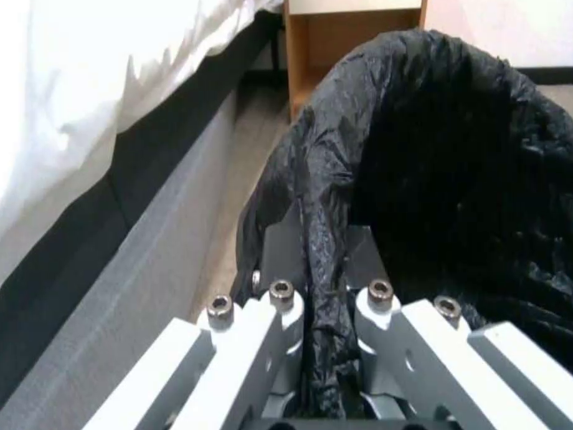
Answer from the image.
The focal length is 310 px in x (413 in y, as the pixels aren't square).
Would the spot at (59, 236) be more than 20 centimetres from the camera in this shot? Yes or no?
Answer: yes
